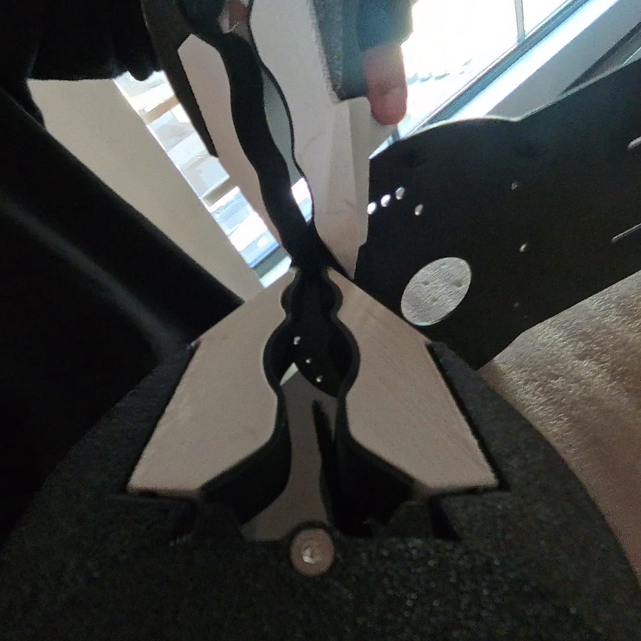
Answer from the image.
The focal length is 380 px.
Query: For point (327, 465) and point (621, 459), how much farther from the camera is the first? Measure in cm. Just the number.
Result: 6.7
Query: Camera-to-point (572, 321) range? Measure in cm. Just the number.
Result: 23.6
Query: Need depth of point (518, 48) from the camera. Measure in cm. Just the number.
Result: 240.1
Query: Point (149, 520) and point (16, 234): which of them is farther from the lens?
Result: point (16, 234)
